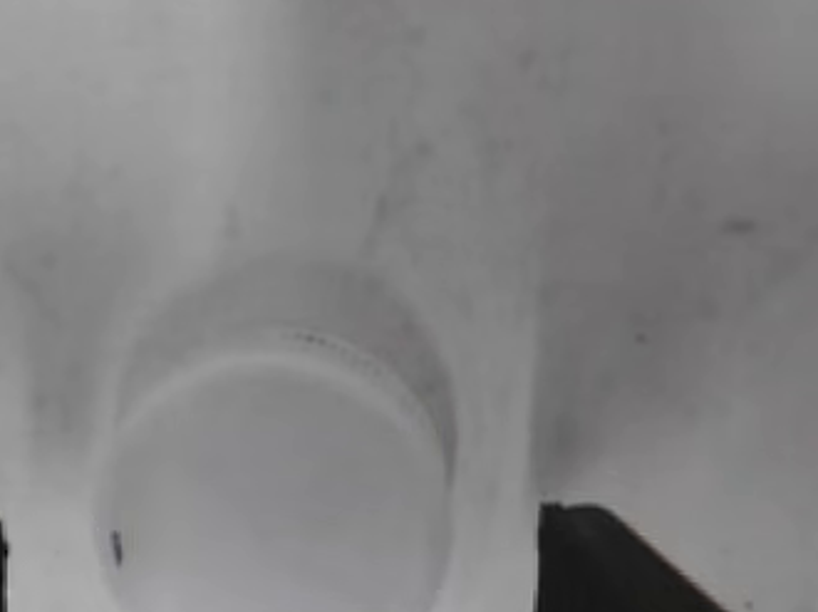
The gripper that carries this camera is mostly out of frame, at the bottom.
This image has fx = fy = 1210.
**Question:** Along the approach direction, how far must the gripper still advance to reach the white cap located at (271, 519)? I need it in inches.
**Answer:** 0.8 inches.

